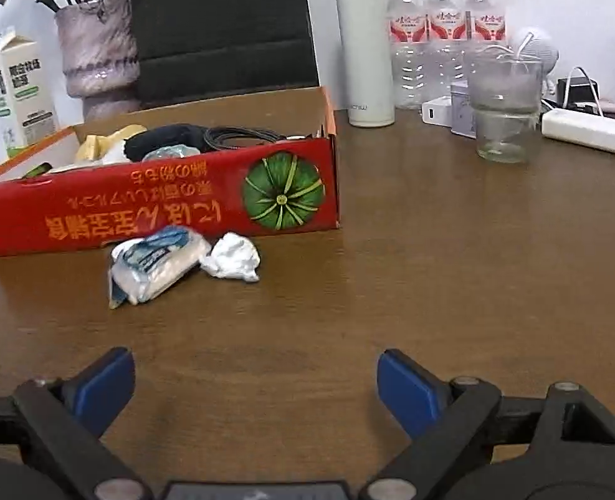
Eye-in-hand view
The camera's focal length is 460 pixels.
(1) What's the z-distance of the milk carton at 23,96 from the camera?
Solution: 55.2 centimeters
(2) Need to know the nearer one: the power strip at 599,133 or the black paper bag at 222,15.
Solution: The power strip
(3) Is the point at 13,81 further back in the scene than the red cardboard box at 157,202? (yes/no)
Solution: Yes
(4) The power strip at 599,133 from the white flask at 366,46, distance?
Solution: 31.0 centimeters
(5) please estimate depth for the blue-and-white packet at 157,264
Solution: 28.8 centimeters
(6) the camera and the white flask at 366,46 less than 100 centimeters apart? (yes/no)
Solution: Yes
